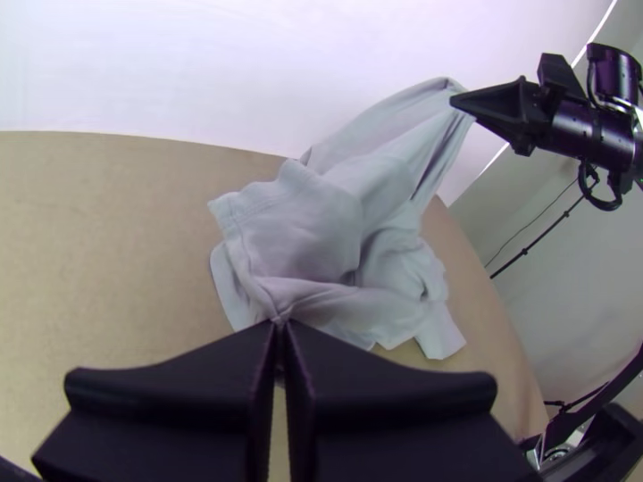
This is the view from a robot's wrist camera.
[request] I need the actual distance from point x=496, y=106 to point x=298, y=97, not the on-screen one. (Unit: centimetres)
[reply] I get 32.6 centimetres.
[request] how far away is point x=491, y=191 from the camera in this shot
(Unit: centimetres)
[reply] Roughly 128.1 centimetres from the viewpoint.
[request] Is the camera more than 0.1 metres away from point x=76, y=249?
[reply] yep
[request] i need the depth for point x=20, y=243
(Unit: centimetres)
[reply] 19.3 centimetres.
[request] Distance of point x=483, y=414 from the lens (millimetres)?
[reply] It's 42 millimetres away.
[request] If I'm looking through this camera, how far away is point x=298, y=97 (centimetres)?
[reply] Maybe 46.8 centimetres.
